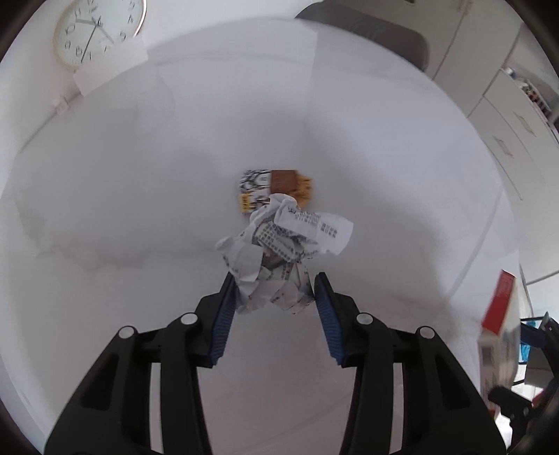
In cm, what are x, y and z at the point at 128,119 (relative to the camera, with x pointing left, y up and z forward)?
(23.1, 16.9, 24.7)

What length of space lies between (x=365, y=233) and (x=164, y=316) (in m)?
0.20

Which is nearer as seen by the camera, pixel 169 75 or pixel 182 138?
pixel 182 138

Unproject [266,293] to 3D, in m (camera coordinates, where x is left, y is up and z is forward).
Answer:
(0.005, -0.030, 0.098)

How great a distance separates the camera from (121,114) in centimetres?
25.4

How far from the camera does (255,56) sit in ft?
1.04

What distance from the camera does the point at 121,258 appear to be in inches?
6.80

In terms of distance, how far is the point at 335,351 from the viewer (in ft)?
0.24

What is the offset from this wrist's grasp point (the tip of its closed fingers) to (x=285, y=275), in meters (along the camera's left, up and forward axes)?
(-0.005, 0.013, -0.032)

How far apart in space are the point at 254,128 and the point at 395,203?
18.1 centimetres

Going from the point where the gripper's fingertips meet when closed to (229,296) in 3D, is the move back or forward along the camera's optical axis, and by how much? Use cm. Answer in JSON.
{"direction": "back", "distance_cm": 3.5}

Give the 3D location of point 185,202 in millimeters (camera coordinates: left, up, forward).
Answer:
(89, 25, 197)

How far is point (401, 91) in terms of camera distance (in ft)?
1.00

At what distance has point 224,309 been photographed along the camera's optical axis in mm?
87

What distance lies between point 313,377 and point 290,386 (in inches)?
0.81

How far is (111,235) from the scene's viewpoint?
0.591ft

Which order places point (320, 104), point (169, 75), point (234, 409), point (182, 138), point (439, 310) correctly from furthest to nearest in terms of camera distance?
point (169, 75) → point (320, 104) → point (182, 138) → point (439, 310) → point (234, 409)

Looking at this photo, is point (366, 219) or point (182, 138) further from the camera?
point (182, 138)

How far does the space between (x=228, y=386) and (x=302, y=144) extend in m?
0.25

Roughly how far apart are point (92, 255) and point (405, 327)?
328mm

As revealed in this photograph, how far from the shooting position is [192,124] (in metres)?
0.24

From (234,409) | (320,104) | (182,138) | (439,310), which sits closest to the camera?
(234,409)

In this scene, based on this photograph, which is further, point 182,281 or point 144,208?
point 144,208

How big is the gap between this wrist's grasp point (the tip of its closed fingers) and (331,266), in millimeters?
69

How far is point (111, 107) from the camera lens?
0.871 ft

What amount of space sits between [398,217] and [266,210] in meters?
0.16

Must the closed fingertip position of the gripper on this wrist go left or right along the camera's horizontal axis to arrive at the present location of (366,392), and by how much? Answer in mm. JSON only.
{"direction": "right", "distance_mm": 26}
